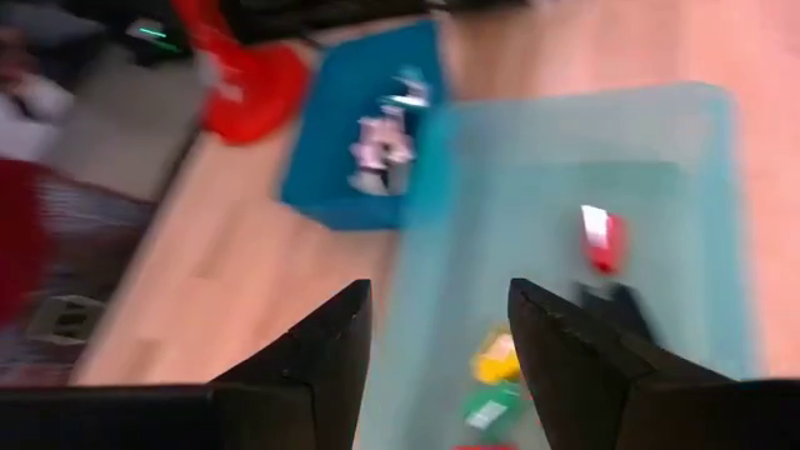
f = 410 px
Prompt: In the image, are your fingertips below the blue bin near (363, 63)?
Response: Yes.

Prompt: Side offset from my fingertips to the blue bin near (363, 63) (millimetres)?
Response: Left by 55 mm.

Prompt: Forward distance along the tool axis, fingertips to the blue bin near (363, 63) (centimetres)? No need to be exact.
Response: 35 cm.

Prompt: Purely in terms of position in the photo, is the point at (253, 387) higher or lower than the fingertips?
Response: Lower.

